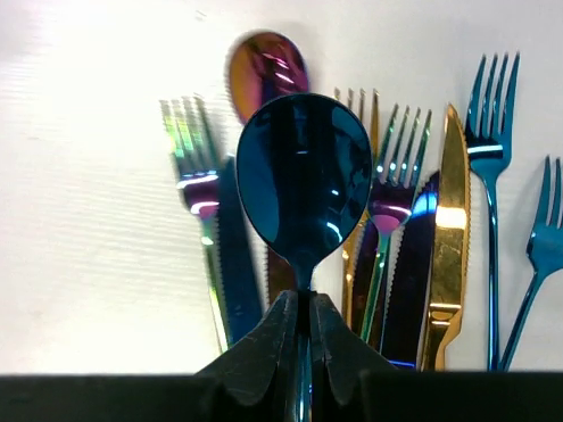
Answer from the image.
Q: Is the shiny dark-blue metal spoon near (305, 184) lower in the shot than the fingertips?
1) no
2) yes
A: 1) no
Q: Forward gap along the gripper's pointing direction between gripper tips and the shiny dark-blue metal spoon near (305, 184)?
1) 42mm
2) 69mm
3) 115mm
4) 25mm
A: 4) 25mm
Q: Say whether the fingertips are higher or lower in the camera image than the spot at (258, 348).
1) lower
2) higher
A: 2) higher
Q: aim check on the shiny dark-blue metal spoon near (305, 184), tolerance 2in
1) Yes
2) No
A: 1) Yes
